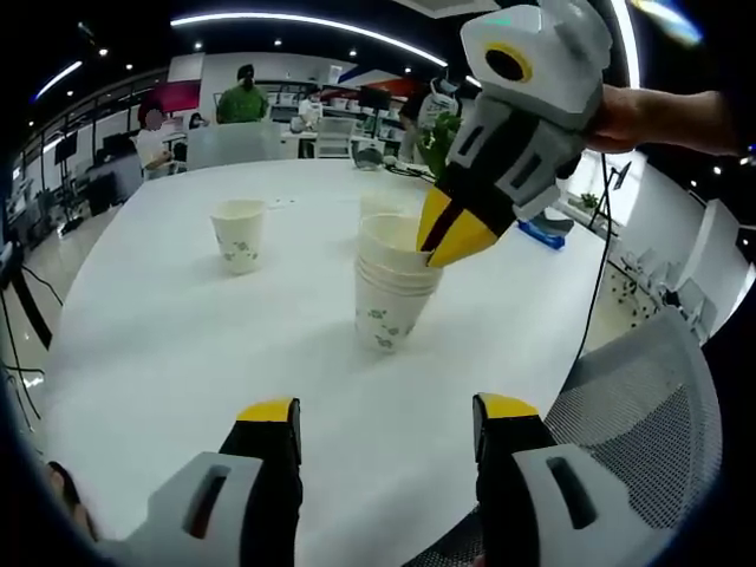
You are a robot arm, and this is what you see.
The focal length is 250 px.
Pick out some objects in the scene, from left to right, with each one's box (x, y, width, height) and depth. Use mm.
1. white office chair: [187, 122, 95, 48]; 786 mm
2. white office chair: [314, 118, 43, 40]; 2694 mm
3. black computer monitor: [359, 86, 32, 24]; 3338 mm
4. green potted plant: [418, 112, 43, 66]; 737 mm
5. blue object: [517, 221, 49, 29]; 650 mm
6. green potted plant: [580, 193, 19, 20]; 2874 mm

